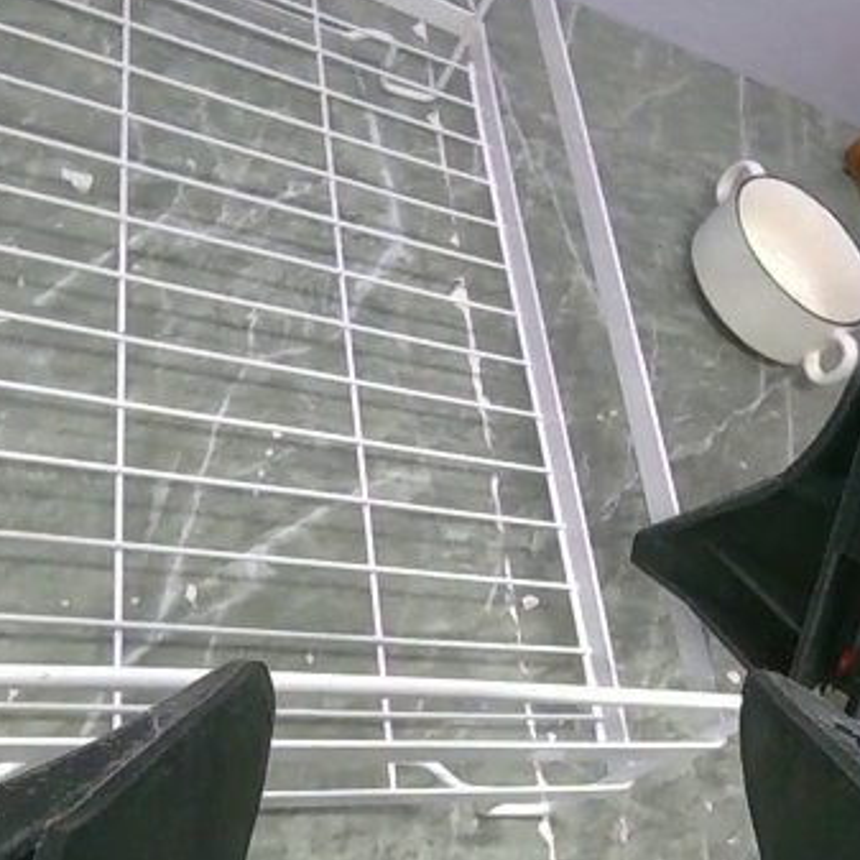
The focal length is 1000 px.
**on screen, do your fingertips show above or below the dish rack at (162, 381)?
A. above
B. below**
B

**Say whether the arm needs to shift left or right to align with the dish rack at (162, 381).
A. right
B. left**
B

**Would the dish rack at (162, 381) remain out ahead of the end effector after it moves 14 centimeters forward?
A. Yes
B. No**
A

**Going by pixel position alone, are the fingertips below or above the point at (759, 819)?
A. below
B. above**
B

